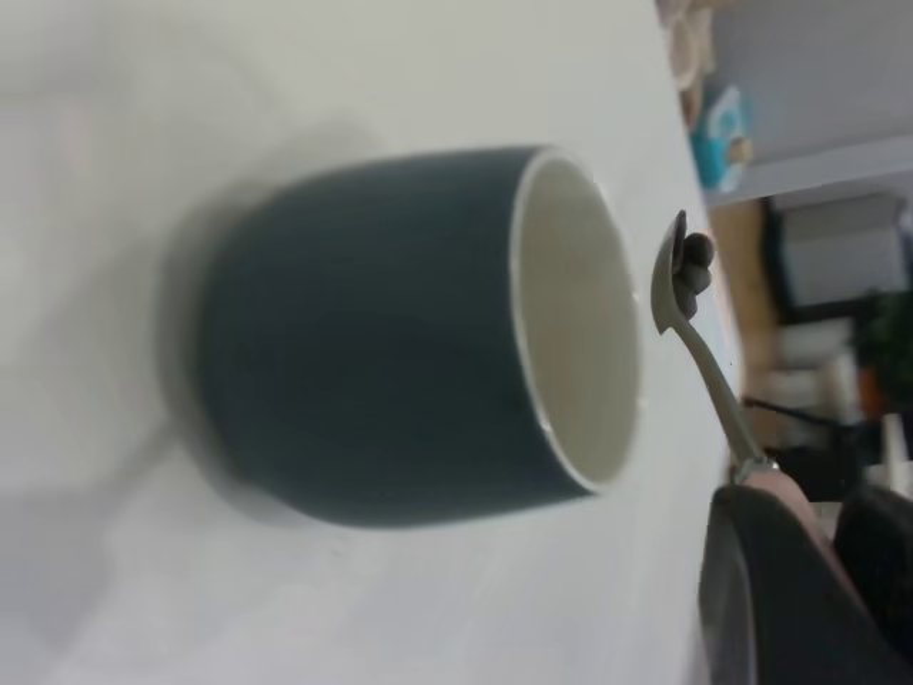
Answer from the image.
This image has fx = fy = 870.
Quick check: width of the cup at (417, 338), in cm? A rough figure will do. 11
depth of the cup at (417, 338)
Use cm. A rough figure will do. 18
